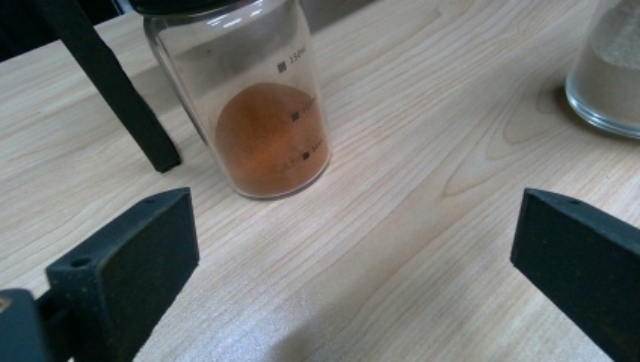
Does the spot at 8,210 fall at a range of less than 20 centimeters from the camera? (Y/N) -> N
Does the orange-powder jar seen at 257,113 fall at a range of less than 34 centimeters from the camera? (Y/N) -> Y
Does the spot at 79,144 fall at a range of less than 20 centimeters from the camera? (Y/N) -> N
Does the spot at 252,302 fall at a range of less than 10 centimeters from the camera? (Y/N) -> N
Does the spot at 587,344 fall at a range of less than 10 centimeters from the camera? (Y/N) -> N
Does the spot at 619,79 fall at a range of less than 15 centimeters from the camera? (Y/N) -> N
